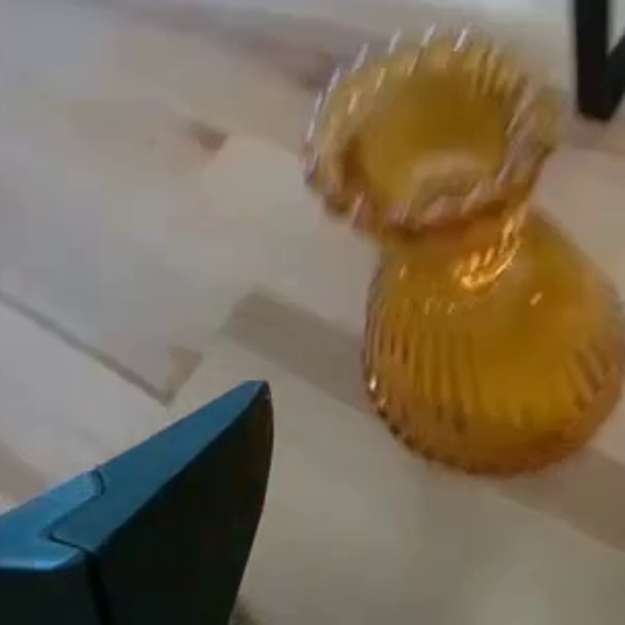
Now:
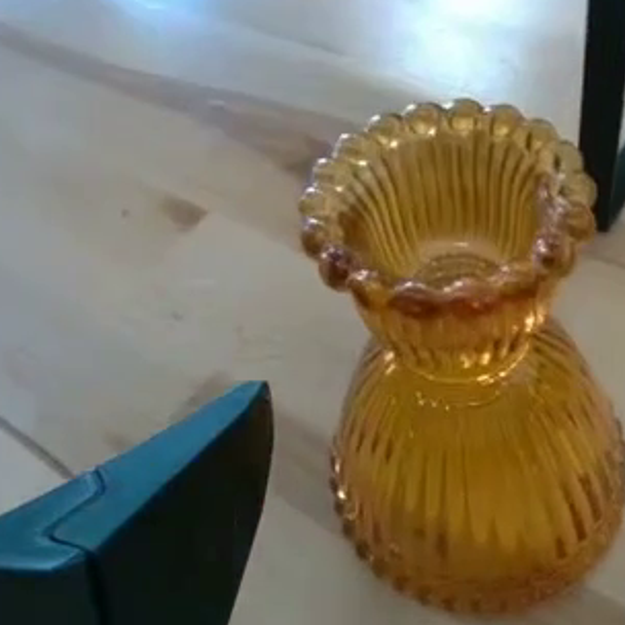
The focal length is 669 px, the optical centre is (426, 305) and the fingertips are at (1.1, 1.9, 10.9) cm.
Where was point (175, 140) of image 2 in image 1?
[194, 65]
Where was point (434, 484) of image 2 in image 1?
[447, 373]
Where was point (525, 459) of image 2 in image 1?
[525, 347]
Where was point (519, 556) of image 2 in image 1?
[527, 427]
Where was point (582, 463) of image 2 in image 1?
[579, 346]
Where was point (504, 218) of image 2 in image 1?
[484, 137]
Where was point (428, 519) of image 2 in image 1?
[445, 403]
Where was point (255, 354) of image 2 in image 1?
[288, 263]
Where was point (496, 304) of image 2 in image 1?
[472, 220]
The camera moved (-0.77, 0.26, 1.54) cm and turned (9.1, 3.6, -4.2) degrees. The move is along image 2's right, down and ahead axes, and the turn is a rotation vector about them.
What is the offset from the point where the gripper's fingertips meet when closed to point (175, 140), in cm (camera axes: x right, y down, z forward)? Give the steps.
In image 1: (194, 65)
Lens distortion: small, but there's too little parallax to triangulate reliably
Depth by eye ≈ 24.3 cm
Right of the camera = (x - centre x) · depth / focal length = (175 - 426) · 24.3 / 669 = -9.1 cm
Down from the camera = (y - centre y) · depth / focal length = (140 - 305) · 24.3 / 669 = -6.0 cm
Offset = (right, down, depth) - fingertips = (-9.1, -6.0, 24.3) - (1.1, 1.9, 10.9) = (-10.2, -7.9, 13.4) cm
Between the fingers? no
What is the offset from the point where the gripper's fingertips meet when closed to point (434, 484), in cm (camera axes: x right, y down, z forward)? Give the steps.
In image 1: (447, 373)
Lens distortion: small
Corrected for the turn = (447, 373) rotated by (-9.1, -3.6, 4.2) degrees = (396, 483)
Parallax in x = 396 - 434 = -38 px
Pixels from centre = 396 - 426 = -30 px
Depth = (focal length · move right - pixels from centre · move ahead) / parallax = (669 · (-0.77) - (-30) · 1.54) / (-38) = (-515.13 - (-46.2)) / (-38) = -468.93 / (-38) = 12.3 cm
Right of the camera = (x - centre x) · depth / focal length = (434 - 426) · 12.3 / 669 = 0.1 cm
Down from the camera = (y - centre y) · depth / focal length = (484 - 305) · 12.3 / 669 = 3.3 cm
Offset = (right, down, depth) - fingertips = (0.1, 3.3, 12.3) - (1.1, 1.9, 10.9) = (-1.0, 1.4, 1.4) cm
Between the fingers? no
